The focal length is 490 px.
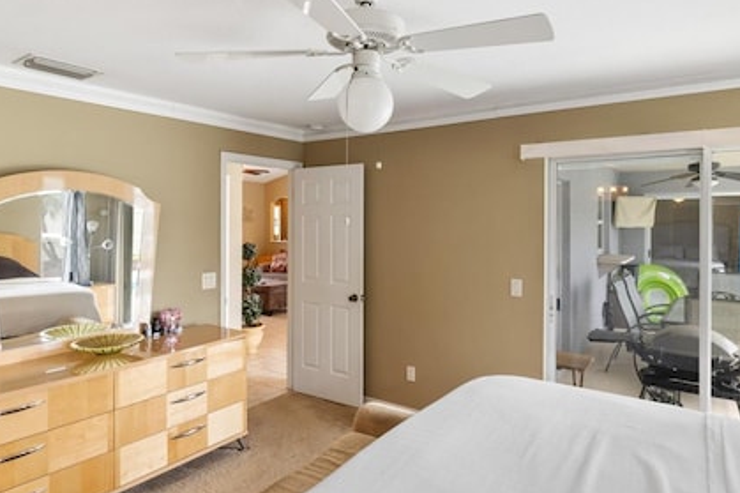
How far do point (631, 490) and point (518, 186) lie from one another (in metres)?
2.36

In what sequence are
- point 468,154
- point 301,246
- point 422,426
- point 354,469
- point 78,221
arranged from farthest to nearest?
point 301,246
point 468,154
point 78,221
point 422,426
point 354,469

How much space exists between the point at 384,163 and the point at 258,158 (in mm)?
1079

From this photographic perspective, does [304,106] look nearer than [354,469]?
No

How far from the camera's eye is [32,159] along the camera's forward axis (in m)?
2.92

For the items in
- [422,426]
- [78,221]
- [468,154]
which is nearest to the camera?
[422,426]

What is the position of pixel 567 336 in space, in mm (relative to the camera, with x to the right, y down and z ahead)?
(1407, 630, 3456)

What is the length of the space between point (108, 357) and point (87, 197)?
1009 millimetres

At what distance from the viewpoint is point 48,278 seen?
3002mm

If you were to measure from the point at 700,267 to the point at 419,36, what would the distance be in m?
2.43

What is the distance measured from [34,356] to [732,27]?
12.8ft

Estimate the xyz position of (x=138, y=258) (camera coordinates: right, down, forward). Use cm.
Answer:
(-157, 7, 340)

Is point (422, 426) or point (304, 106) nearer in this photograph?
point (422, 426)

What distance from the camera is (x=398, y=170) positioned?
402 cm

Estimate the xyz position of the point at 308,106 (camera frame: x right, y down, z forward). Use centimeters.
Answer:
(-45, -103, 356)

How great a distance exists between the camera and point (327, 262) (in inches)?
172

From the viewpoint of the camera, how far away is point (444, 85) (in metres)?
2.00

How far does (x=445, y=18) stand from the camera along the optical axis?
1.96m

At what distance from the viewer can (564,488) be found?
1407 mm

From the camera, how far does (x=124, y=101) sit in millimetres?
3290

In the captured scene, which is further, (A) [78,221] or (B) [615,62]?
(A) [78,221]

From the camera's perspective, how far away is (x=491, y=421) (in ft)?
6.13

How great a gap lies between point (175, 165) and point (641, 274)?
3359mm
